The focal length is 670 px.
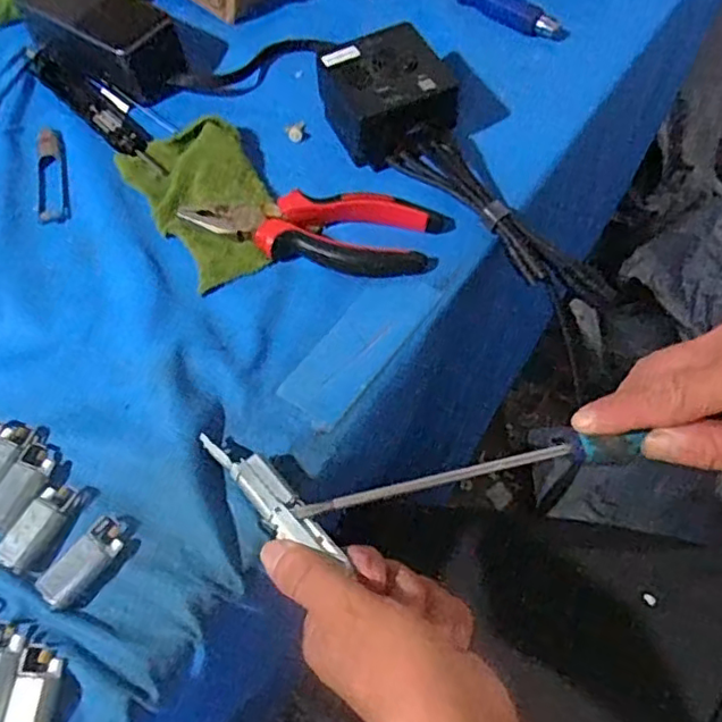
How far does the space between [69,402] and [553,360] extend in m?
0.759

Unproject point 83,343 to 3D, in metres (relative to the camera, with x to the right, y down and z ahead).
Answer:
(-0.168, -0.011, 0.405)

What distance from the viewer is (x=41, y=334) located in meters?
0.412

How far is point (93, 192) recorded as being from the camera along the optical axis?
18.49 inches

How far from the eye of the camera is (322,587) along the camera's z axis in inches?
11.75

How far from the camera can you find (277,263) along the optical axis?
1.397 feet

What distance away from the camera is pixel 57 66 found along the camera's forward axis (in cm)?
52.3

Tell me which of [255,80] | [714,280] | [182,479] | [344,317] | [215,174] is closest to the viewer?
[182,479]

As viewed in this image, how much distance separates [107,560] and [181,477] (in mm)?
53

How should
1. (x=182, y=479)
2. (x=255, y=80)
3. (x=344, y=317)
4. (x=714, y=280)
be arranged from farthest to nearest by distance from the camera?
(x=714, y=280)
(x=255, y=80)
(x=344, y=317)
(x=182, y=479)

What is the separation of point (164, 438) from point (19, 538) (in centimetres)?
8.4

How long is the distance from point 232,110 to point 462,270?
0.224 metres

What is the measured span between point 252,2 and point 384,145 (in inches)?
7.85

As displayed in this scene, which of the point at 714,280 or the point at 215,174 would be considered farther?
the point at 714,280

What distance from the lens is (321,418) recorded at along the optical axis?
1.229 feet

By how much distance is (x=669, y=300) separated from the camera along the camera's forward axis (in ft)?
3.122

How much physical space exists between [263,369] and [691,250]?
75.6cm

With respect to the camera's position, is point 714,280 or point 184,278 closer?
point 184,278

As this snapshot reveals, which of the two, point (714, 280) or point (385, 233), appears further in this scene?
point (714, 280)

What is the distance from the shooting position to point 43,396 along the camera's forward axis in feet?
1.280

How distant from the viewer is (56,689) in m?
0.308

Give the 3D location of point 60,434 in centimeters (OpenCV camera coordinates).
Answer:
(-17.0, 4.1, 37.7)

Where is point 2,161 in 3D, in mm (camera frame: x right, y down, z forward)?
(-262, -146, 489)
